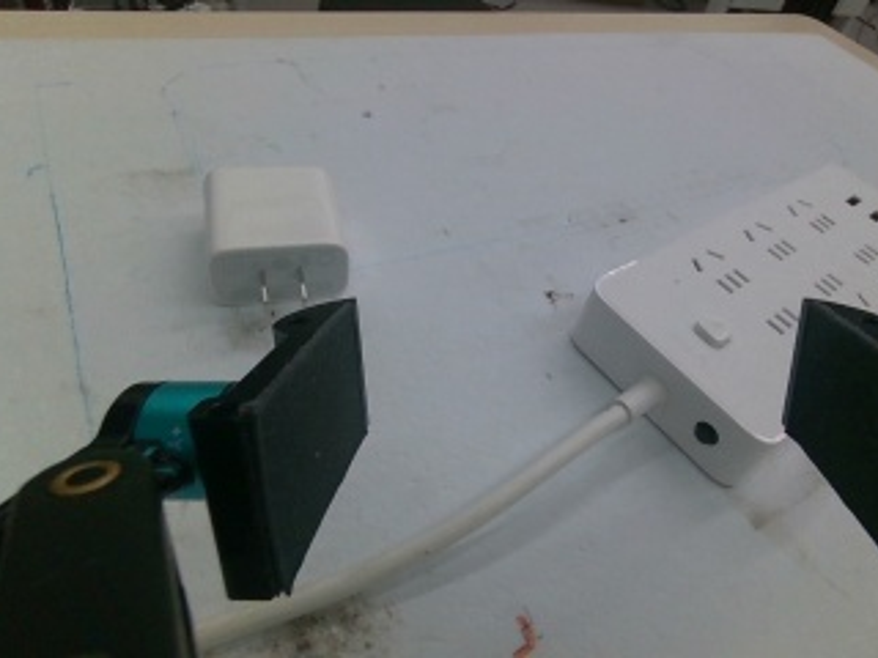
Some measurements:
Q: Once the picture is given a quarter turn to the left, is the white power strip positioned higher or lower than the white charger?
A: higher
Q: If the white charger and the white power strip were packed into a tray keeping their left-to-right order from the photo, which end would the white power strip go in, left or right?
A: right
